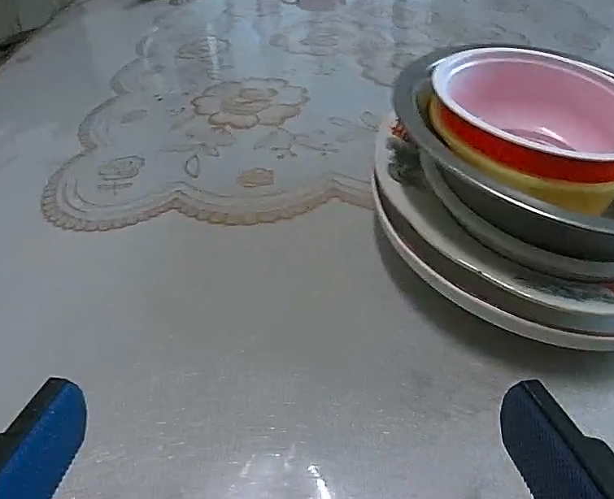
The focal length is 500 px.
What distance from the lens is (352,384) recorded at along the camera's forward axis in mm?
193

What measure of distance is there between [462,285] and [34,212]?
0.257m

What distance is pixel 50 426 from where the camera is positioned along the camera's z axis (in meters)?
0.089

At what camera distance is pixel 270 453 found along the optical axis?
6.81 inches

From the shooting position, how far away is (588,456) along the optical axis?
0.245 feet

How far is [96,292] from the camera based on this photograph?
0.766 feet

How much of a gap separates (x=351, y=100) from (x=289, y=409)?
25.0 cm

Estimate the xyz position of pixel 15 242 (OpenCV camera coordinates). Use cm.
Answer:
(-17.5, -0.3, 26.5)

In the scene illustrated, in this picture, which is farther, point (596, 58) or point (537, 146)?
point (596, 58)

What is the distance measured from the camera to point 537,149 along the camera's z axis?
17.6cm

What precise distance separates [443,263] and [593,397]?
0.087 metres

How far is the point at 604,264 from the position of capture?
17.7 cm

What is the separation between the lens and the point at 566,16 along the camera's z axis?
0.526m

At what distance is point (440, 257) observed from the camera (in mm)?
193

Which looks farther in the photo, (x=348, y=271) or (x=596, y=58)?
(x=596, y=58)

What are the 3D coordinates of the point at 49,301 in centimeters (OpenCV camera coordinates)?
(-13.1, 2.8, 23.0)

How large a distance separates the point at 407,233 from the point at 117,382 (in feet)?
0.454

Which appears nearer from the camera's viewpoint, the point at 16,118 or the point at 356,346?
the point at 356,346

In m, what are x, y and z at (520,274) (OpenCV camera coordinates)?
(0.082, 0.010, 0.181)

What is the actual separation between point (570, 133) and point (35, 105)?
44.2 centimetres

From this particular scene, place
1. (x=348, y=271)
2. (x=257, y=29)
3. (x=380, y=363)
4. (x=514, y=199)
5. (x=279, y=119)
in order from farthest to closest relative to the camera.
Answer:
1. (x=257, y=29)
2. (x=279, y=119)
3. (x=348, y=271)
4. (x=380, y=363)
5. (x=514, y=199)

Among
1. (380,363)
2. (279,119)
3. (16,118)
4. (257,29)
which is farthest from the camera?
(257,29)

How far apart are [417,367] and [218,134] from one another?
216 mm
